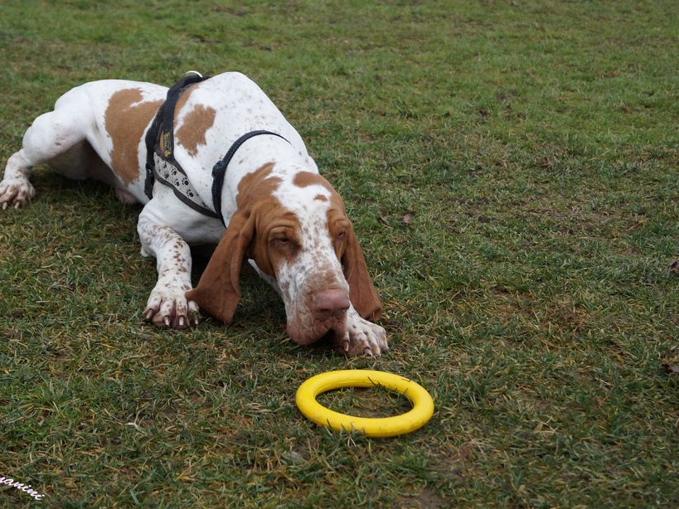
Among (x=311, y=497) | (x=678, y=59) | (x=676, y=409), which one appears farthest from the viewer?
(x=678, y=59)

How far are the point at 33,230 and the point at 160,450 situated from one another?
2.34 metres

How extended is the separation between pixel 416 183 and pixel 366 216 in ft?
2.64

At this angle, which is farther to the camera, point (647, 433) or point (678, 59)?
point (678, 59)

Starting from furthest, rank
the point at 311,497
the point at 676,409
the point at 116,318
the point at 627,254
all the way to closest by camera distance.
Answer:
the point at 627,254 > the point at 116,318 > the point at 676,409 > the point at 311,497

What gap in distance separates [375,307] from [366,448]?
91 cm

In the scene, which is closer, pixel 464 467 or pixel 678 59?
pixel 464 467

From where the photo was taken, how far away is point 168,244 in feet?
13.4

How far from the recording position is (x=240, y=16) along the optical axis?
10.9 m

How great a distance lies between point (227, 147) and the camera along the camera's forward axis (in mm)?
4041

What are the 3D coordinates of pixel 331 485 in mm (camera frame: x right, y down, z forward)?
(-29, 796, 2592)

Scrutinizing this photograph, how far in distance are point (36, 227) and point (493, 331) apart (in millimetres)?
2835

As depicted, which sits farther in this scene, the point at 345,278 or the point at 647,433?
the point at 345,278

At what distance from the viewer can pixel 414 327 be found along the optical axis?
3668mm

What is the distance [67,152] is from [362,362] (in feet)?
9.23

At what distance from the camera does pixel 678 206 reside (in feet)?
16.6

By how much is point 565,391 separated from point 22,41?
818 cm

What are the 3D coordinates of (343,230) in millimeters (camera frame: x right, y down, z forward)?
(19, -109, 3368)

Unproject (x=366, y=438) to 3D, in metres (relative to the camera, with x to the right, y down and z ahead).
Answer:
(0.10, 0.68, 2.79)

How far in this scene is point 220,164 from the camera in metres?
3.94

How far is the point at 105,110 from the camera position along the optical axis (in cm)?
489

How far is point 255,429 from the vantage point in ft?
9.35

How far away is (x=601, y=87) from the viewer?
781cm
